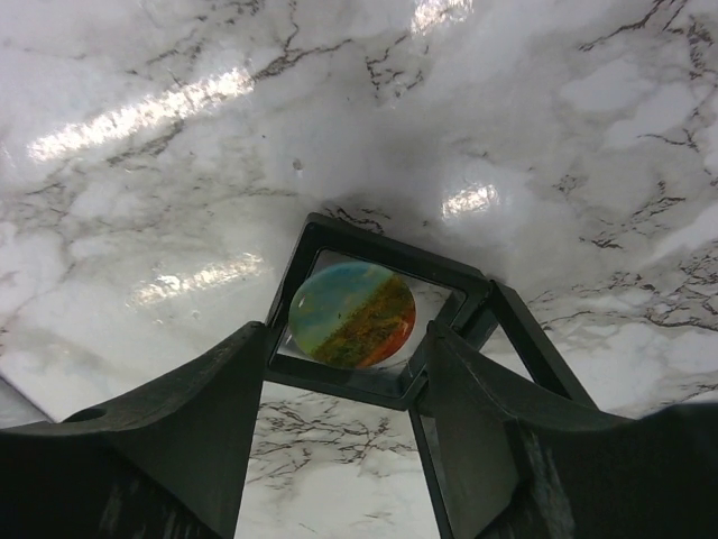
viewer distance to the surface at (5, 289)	168 mm
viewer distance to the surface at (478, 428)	80 mm
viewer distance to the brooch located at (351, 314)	148 mm
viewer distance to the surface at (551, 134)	141 mm
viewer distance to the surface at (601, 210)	154 mm
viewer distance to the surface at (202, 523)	87 mm
